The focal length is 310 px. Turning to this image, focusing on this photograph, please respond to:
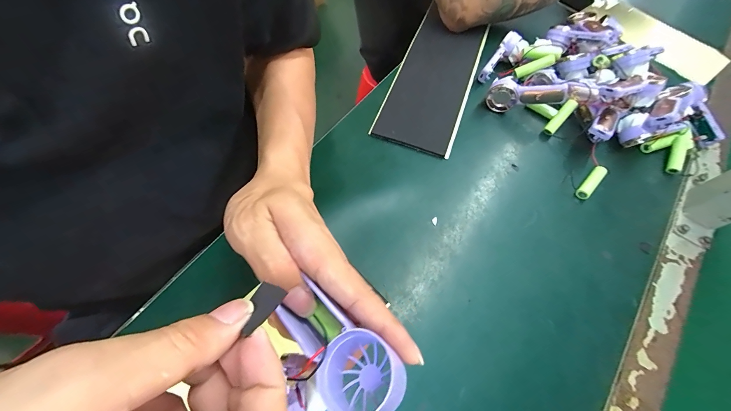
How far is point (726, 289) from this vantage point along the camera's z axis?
39.1cm

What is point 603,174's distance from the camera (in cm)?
37.8

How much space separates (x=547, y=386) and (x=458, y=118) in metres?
0.318

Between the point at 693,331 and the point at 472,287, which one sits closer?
the point at 472,287

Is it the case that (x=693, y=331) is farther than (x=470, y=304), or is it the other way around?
(x=693, y=331)

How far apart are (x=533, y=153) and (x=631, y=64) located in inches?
6.86

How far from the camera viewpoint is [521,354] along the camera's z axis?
29.9cm

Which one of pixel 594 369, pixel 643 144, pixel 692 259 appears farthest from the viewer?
pixel 643 144

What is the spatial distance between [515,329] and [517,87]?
299mm

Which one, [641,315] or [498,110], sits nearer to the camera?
[641,315]

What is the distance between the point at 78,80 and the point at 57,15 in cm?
4.0

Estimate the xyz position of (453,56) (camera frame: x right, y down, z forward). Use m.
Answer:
(0.136, -0.229, 0.474)

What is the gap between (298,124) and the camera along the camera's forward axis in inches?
11.20

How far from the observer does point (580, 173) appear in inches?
15.30

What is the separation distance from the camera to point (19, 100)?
17.8 centimetres

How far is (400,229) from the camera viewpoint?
0.343 meters

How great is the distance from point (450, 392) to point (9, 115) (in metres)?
0.384

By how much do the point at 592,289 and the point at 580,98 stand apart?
0.251 m

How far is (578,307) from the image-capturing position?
1.049 ft

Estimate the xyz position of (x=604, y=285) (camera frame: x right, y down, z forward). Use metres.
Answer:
(0.255, 0.086, 0.329)

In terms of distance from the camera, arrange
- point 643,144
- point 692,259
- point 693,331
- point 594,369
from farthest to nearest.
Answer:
point 693,331 > point 643,144 > point 692,259 > point 594,369

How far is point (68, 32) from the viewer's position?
0.175 m

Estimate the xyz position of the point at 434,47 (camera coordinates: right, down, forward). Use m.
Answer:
(0.108, -0.248, 0.483)
